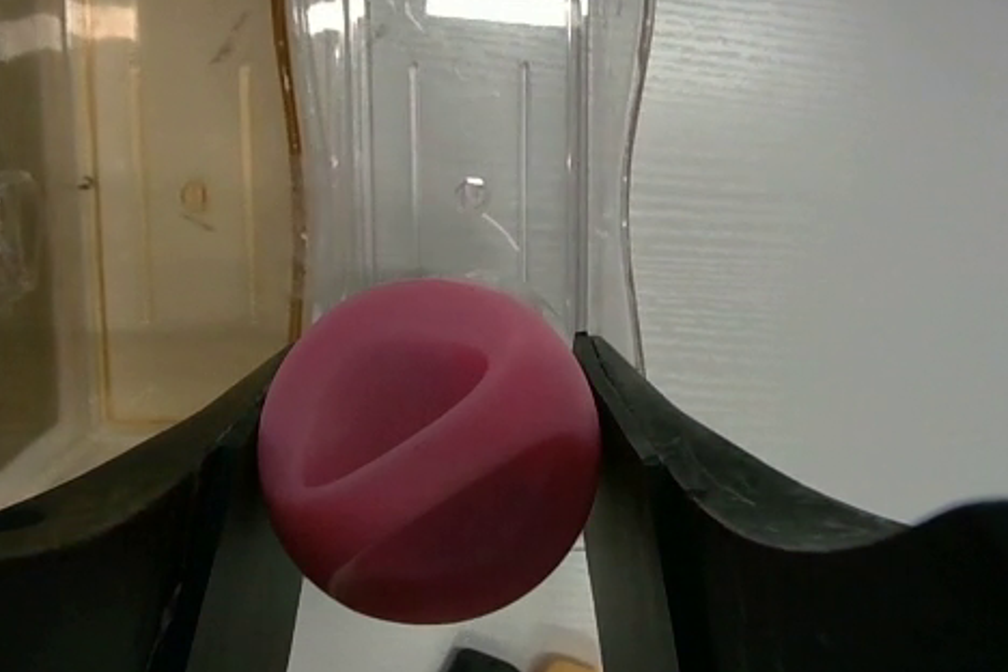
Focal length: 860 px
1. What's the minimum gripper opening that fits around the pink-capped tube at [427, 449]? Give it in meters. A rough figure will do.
Around 0.04 meters across.
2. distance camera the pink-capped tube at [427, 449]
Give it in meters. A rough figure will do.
About 0.10 meters from the camera.
